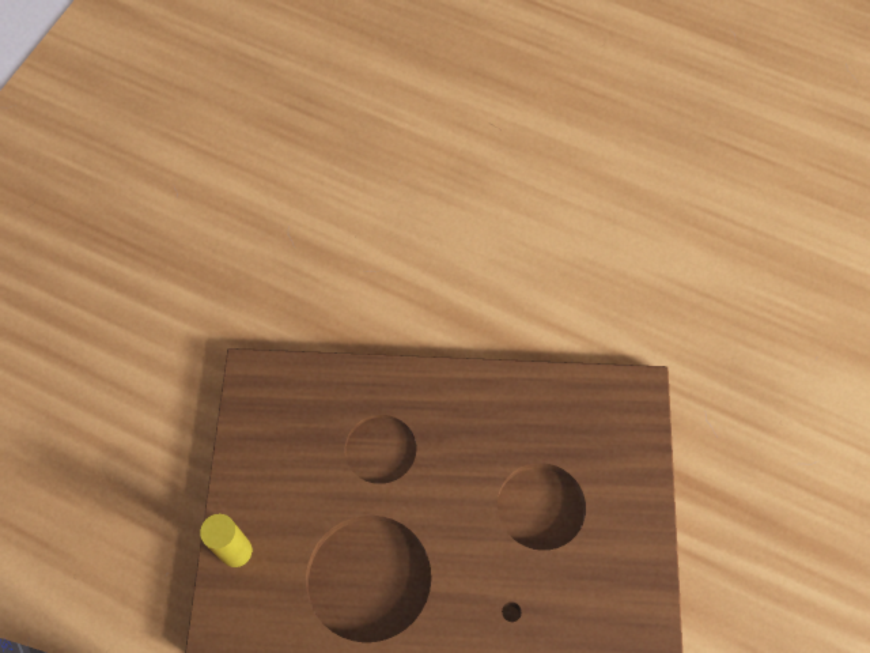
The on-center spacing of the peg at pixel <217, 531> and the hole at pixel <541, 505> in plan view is 10.0 centimetres.
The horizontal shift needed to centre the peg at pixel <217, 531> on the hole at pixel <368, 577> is 4.4 centimetres.
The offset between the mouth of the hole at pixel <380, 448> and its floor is 0.3 centimetres.
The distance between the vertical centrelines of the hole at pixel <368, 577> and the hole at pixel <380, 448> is 4.3 centimetres.
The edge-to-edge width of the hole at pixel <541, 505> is 2.9 centimetres.
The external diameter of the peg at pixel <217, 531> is 1.0 centimetres.
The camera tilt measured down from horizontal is 66°.
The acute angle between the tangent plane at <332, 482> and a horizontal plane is 0°.
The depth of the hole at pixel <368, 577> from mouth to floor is 0.7 centimetres.
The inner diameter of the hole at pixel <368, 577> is 4.0 centimetres.
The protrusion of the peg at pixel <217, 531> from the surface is 2.9 centimetres.
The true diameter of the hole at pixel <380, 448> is 2.4 centimetres.
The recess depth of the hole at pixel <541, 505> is 0.7 centimetres.
